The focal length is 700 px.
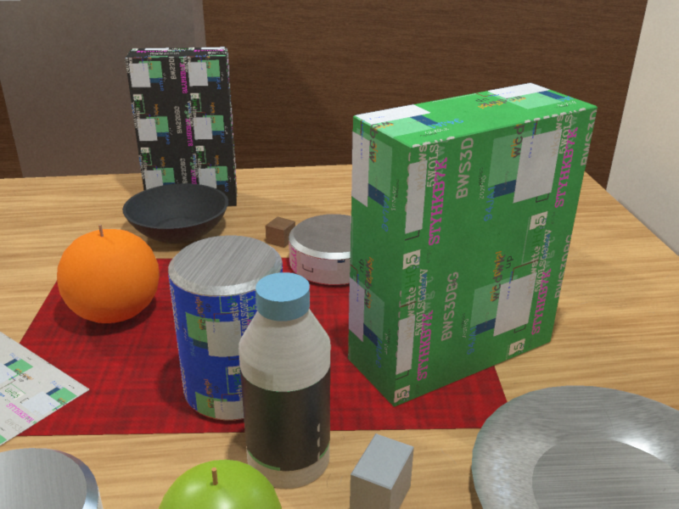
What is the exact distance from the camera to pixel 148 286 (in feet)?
1.84

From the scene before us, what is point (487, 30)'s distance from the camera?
264.3 cm

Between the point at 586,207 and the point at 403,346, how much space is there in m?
0.41

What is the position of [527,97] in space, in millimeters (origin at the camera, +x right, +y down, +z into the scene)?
(129, -108, 479)

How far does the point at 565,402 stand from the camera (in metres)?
0.48

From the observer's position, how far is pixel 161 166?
0.74 meters

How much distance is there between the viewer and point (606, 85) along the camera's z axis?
265.4cm

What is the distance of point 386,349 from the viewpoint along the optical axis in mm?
482

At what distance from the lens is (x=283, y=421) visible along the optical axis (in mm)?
403

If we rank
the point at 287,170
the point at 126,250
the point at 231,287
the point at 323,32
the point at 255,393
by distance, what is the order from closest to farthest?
1. the point at 255,393
2. the point at 231,287
3. the point at 126,250
4. the point at 287,170
5. the point at 323,32

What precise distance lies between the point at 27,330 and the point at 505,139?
0.41 m

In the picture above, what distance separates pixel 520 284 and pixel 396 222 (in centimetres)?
13.1

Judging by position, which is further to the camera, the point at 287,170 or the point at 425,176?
the point at 287,170

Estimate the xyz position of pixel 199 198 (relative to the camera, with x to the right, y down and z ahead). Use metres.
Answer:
(-0.150, -0.061, 0.747)

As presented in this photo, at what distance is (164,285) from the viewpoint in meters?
0.63

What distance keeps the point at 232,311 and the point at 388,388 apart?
133mm

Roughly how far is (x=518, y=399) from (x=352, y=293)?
0.14 meters

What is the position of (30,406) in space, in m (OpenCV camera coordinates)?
(-0.218, 0.107, 0.491)

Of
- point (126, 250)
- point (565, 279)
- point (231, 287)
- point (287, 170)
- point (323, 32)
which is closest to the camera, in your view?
point (231, 287)

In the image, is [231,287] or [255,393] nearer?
[255,393]

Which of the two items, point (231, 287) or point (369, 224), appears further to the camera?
point (369, 224)

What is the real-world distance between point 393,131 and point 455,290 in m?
0.12

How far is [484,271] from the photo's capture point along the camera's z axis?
0.48m
